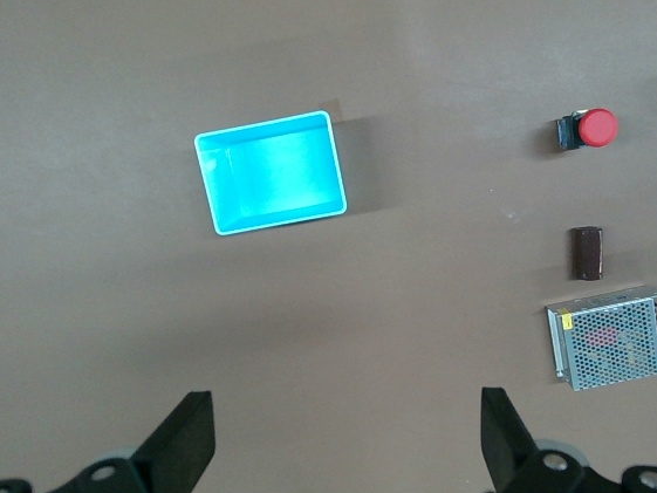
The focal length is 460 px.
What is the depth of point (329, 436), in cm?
59.6
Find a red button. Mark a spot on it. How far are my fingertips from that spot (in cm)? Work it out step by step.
Where the fingertips would meet: at (349, 400), depth ≈ 16.4 cm
Red button: at (597, 127), depth ≈ 46.4 cm
Forward = object depth - fingertip depth = 46.4 - 16.4 = 30.0 cm
Right of the fingertips ≈ 23.6 cm
Down from the fingertips ≈ -16.7 cm
Total distance = √(forward² + right² + down²) = √(30.0² + 23.6² + (-16.7)²) = 41.7 cm
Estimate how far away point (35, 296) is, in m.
0.573
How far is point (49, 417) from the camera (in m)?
0.597
